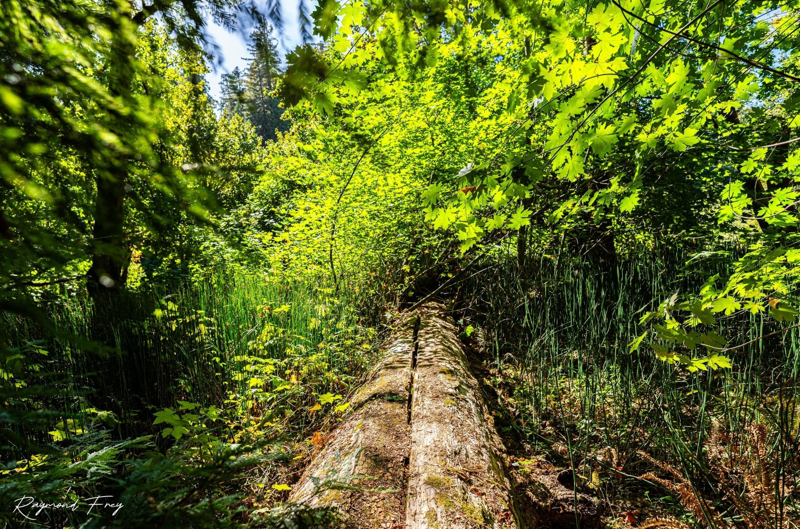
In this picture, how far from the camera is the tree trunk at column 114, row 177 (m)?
4.54 meters
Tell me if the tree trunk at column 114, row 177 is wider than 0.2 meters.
yes
